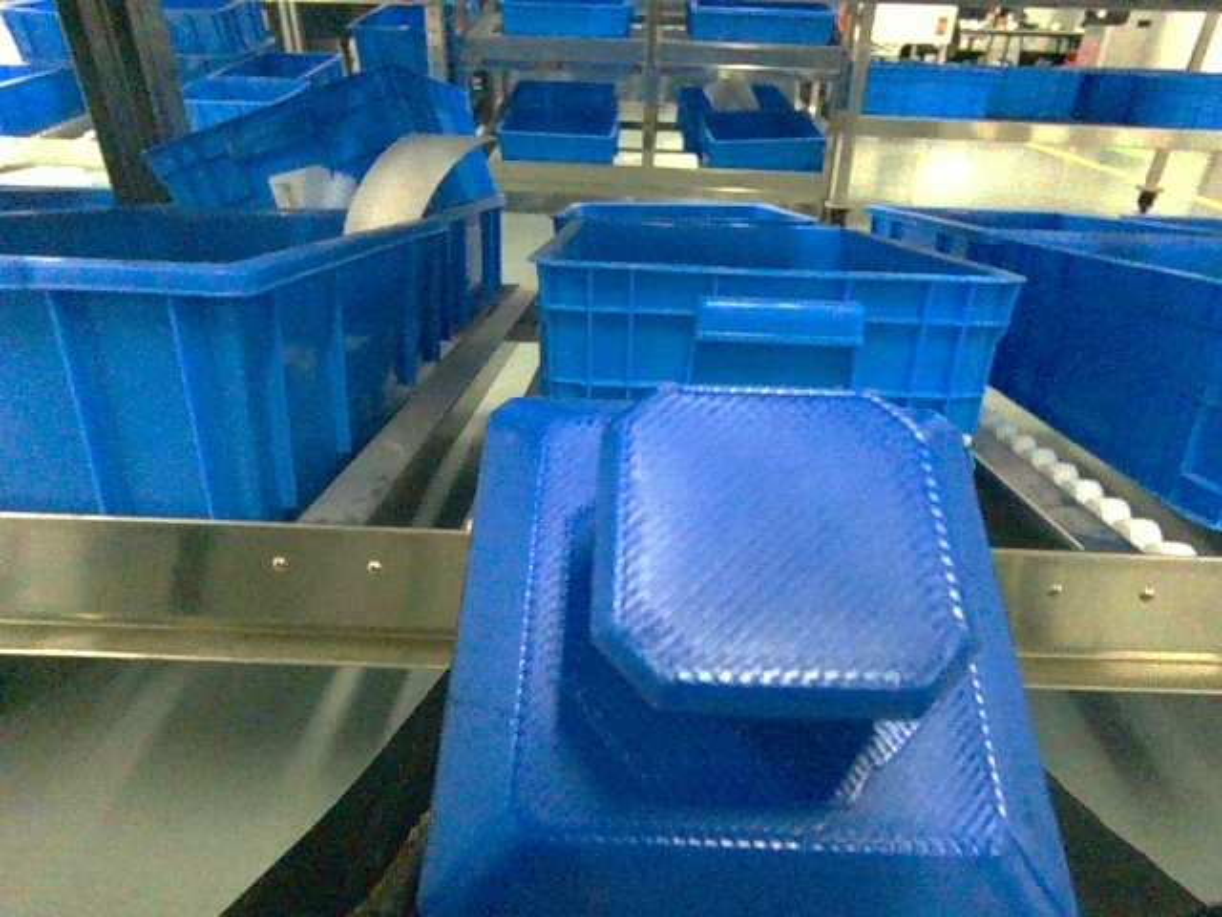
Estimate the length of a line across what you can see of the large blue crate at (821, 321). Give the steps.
Physical size ≈ 30.8 cm
Endpoints: (541, 298), (1000, 337)
Size in the image = √((1000 - 541)² + (337 - 298)²) = 461 px
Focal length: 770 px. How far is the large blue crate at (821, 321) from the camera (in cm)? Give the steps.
Distance = focal length · physical size / size in the image = 770 · 30.8 / 461 = 51.4 cm
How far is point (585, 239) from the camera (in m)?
0.838
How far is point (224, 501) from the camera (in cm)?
44.7
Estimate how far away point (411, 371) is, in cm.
74.4
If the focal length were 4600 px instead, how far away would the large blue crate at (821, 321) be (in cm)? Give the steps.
Distance = focal length · physical size / size in the image = 4600 · 30.8 / 461 = 307.3 cm
